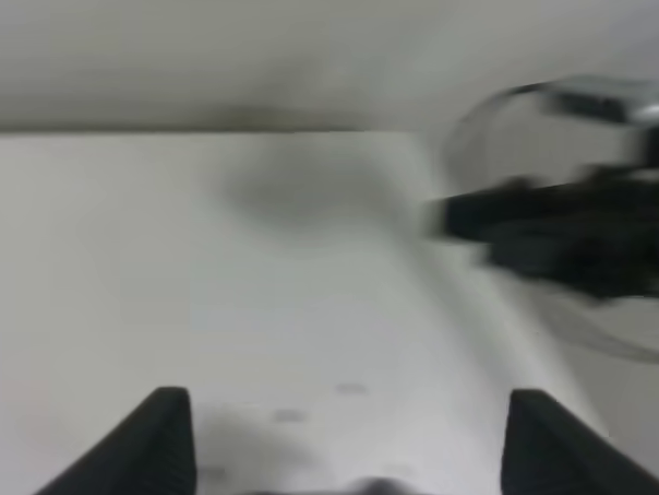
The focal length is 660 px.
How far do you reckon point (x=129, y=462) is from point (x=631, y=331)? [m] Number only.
0.709
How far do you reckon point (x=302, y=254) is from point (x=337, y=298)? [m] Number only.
0.037
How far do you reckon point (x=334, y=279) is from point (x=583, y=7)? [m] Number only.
0.322
